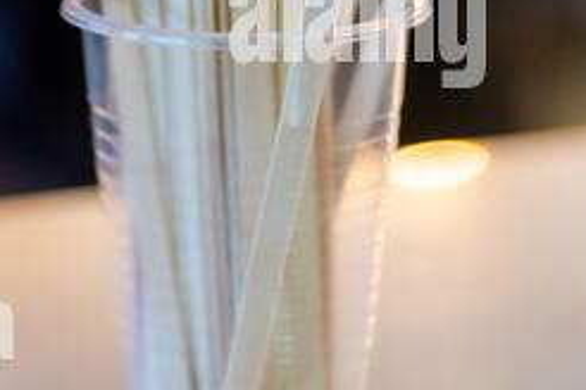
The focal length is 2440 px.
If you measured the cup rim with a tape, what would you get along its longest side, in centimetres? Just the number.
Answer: 7.3
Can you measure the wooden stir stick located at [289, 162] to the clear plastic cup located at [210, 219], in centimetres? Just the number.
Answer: 2.5
